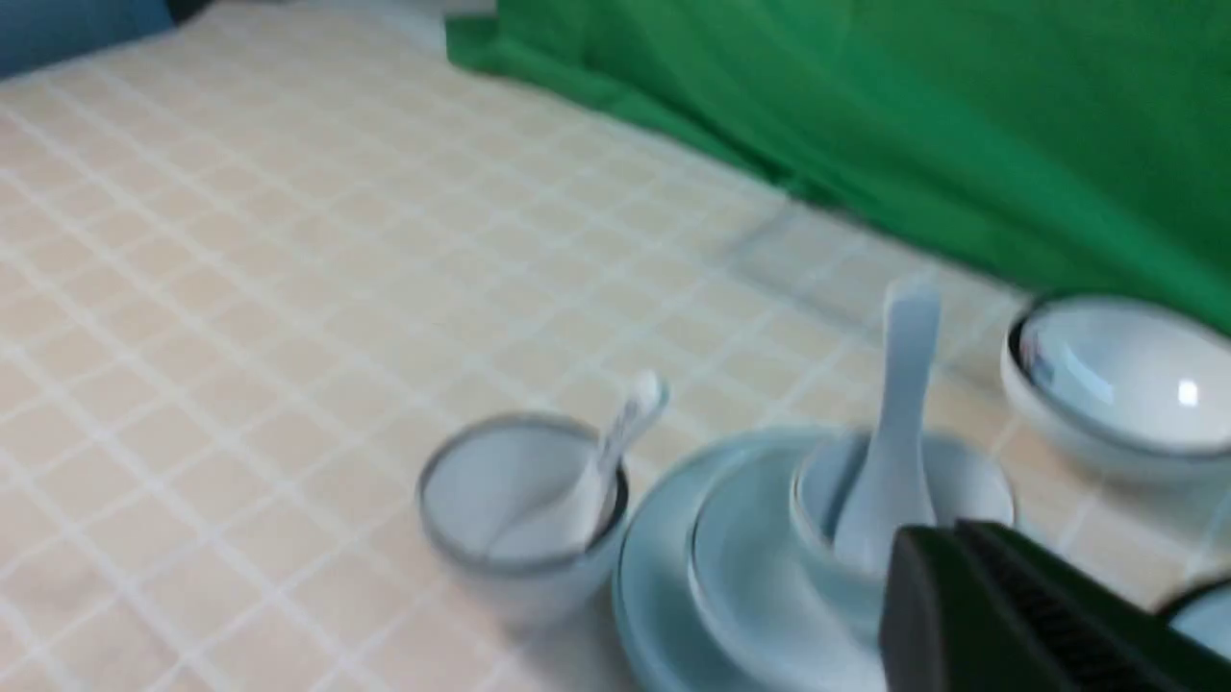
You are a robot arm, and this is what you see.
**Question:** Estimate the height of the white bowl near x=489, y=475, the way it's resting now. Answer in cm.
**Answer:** 7.7 centimetres

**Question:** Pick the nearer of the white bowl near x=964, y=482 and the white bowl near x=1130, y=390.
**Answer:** The white bowl near x=964, y=482

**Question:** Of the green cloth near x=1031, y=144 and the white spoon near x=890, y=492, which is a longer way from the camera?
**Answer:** The green cloth

